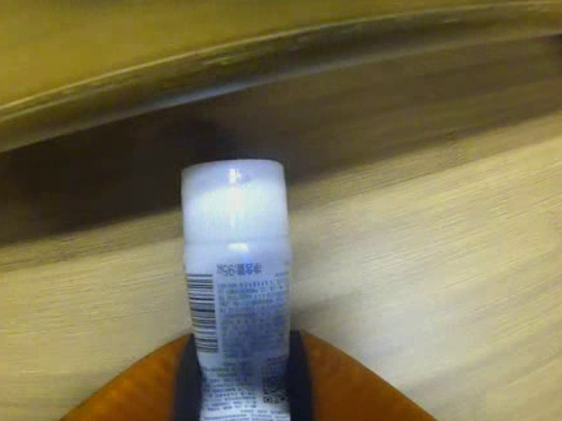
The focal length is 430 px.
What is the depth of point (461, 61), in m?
0.17
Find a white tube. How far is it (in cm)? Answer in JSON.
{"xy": [237, 276], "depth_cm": 10.7}
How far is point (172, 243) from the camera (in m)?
0.15
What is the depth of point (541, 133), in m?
0.16
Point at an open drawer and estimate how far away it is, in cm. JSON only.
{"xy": [445, 237], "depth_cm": 14.5}
